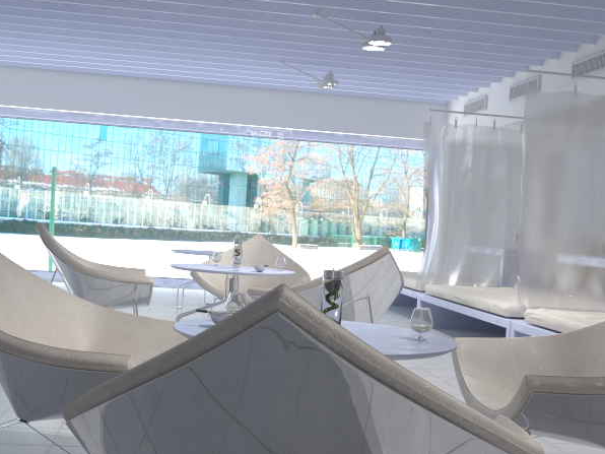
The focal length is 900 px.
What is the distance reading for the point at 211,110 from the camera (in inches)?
421

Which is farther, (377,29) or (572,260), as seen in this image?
(377,29)

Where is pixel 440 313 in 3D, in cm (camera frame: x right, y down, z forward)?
(125, 78, 816)

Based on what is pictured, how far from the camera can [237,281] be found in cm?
592

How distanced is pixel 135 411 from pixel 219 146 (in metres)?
11.2

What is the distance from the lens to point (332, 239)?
12726mm

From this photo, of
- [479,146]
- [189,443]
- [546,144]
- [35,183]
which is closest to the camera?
[189,443]

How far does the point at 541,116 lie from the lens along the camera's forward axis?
601cm

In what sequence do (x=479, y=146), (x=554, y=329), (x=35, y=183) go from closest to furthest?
(x=554, y=329), (x=479, y=146), (x=35, y=183)

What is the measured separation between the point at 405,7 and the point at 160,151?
20.7ft

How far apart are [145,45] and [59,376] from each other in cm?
682

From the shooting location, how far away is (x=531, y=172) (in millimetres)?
5998

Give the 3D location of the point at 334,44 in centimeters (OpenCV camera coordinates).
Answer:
(28, -162, 802)

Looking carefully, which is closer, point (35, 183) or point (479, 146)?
point (479, 146)

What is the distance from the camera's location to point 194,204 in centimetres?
1243

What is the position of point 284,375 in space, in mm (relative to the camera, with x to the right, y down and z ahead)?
(-25, 211, 1281)

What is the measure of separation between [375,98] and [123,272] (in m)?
5.50

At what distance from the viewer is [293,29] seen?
7614mm

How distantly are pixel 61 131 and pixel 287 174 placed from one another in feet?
10.3

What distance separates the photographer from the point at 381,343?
2470mm

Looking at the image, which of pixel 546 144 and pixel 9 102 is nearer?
pixel 546 144

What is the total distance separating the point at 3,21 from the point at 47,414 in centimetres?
613

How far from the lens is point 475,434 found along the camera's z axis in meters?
1.37
